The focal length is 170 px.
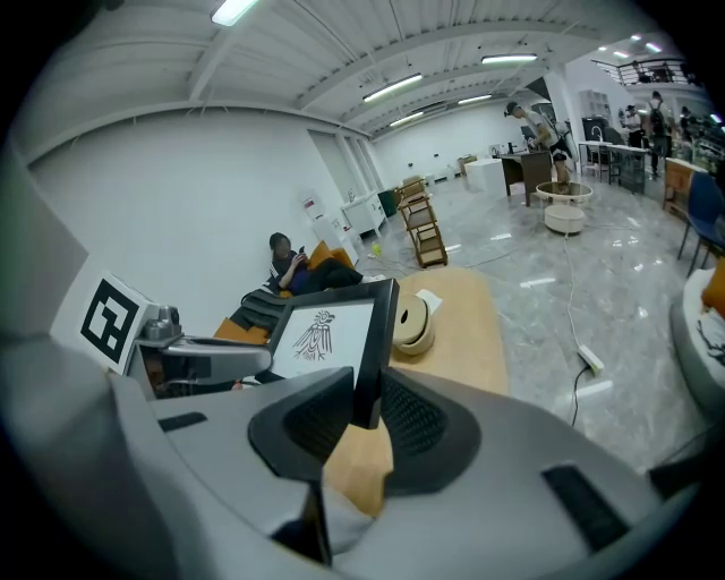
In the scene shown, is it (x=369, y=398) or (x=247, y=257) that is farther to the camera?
(x=247, y=257)

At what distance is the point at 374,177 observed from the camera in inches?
190.80

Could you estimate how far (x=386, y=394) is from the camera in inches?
3.83

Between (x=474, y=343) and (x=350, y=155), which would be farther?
(x=350, y=155)

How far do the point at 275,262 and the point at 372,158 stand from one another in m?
4.873

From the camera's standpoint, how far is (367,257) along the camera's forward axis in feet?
8.553

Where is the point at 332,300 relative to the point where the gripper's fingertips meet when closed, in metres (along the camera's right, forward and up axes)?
(-0.023, 0.038, 0.040)

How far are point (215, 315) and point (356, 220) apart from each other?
2.675 meters

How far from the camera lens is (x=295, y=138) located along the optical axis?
2136 mm

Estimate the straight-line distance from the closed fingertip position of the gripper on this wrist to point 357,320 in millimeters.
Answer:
34

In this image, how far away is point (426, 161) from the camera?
474.0 centimetres

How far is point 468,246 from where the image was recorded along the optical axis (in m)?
1.697

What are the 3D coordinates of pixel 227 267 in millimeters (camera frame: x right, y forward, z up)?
(-1206, 1216, 148)

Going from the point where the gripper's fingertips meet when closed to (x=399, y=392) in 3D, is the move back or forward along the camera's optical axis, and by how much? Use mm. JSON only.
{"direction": "back", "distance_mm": 20}

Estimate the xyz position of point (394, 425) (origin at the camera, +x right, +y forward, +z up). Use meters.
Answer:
(0.017, 0.087, -0.086)

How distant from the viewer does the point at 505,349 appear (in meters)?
0.759

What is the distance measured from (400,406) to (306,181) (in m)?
2.869

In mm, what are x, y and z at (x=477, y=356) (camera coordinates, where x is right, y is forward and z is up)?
(332, 442, -216)

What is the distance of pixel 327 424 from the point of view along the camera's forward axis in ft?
0.251

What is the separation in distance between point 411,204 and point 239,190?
67.11 inches

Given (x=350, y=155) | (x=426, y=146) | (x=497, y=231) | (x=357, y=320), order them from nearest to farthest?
(x=357, y=320) < (x=497, y=231) < (x=350, y=155) < (x=426, y=146)

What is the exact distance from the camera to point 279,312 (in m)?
1.258

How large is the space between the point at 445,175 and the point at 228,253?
6.283 metres

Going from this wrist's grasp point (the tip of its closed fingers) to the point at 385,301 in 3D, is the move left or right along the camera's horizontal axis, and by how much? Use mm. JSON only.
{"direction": "right", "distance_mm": 20}

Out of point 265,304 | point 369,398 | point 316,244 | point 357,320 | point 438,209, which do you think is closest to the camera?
point 369,398

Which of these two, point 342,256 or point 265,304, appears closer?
point 265,304

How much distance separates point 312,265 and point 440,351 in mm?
1450
